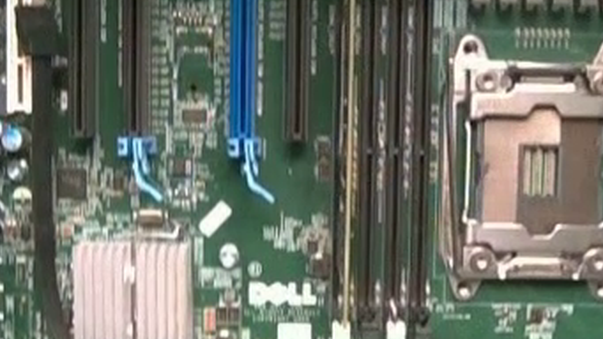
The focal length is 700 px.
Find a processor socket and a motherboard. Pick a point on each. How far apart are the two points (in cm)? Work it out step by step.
Processor socket: at (536, 147), depth ~ 27.2 cm
Motherboard: at (368, 124), depth ~ 27.0 cm
Difference across the image ~ 6.6 cm
Depth difference = 27.2 - 27.0 = 0.2 cm
Straight-line distance = sqrt(difference across the image**2 + depth difference**2) = sqrt(6.6**2 + 0.2**2) = 6.6 cm
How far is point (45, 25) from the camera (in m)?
0.25
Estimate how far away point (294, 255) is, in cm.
27.4
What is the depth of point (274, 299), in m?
0.27
